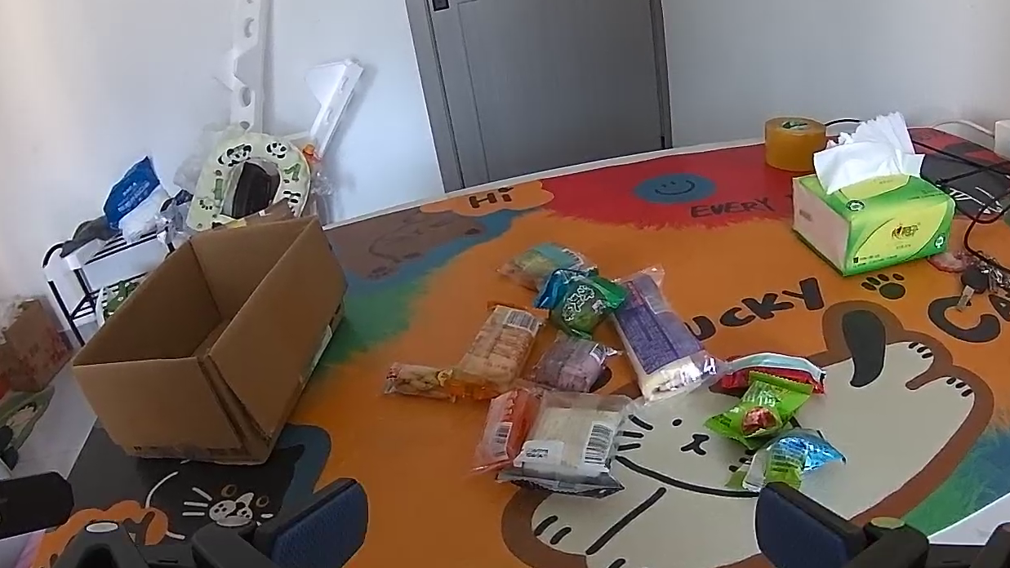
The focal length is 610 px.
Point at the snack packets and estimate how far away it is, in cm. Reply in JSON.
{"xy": [580, 365], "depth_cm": 38.8}
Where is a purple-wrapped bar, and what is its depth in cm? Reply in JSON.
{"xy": [656, 333], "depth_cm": 39.4}
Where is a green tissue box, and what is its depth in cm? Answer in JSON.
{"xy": [870, 223], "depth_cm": 43.8}
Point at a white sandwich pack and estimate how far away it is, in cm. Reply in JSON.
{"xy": [569, 442], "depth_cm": 32.4}
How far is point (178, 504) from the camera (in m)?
0.351
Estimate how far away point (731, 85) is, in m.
1.541
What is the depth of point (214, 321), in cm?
51.9
